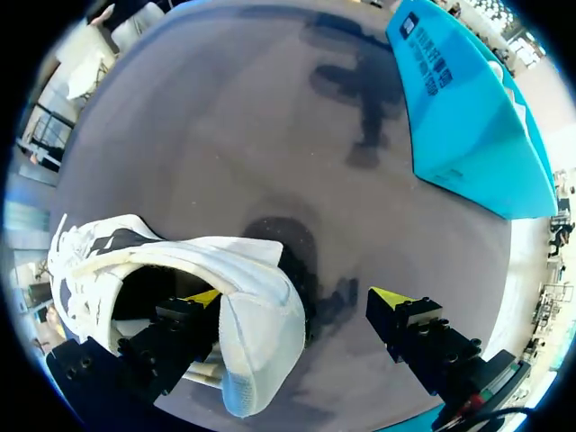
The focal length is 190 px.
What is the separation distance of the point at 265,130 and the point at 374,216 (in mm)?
131

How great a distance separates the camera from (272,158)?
16.3 centimetres

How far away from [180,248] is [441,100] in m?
0.246

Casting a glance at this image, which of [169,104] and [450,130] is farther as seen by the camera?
[169,104]

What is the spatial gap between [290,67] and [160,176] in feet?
0.638

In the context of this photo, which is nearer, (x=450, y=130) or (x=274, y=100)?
(x=450, y=130)

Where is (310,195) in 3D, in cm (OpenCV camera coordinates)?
(0.9, -2.2, 16.4)

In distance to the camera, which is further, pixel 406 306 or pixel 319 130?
pixel 319 130

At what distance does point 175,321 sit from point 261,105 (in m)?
0.195

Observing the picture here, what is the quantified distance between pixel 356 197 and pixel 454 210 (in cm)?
14.3

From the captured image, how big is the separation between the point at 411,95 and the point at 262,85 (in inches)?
7.26

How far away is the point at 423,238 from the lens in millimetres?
173

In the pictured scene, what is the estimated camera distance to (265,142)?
164 mm

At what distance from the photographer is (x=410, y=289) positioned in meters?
0.167

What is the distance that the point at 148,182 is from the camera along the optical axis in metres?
0.148

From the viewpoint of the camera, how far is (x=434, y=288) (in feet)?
0.559

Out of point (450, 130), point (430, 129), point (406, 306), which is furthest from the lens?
point (430, 129)

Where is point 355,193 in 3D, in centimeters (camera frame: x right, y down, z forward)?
(5.1, -2.5, 16.8)

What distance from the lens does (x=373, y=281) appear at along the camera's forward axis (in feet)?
0.535

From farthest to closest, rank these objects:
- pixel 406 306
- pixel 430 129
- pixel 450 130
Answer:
pixel 430 129 → pixel 450 130 → pixel 406 306

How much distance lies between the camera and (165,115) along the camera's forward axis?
155mm

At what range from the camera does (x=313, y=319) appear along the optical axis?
0.509ft

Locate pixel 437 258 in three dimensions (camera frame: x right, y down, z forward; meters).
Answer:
(0.157, 0.043, 0.173)
